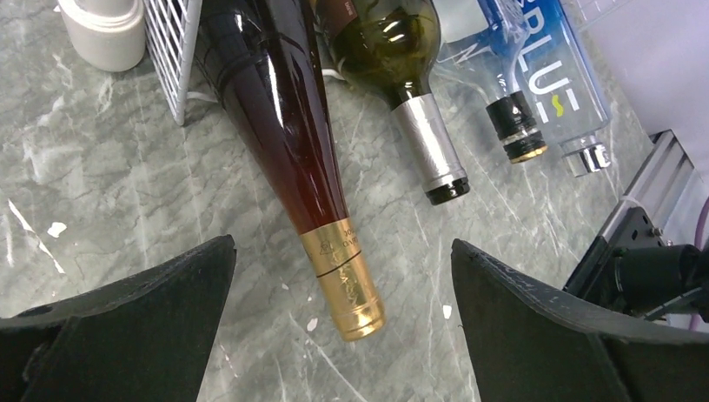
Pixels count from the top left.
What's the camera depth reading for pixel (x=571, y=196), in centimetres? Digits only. 38.3
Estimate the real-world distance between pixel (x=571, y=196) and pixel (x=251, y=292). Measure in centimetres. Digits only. 33.4
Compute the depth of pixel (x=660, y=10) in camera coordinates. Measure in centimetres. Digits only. 46.9
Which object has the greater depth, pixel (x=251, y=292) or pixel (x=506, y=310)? pixel (x=251, y=292)
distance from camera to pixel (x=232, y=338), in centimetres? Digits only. 20.7
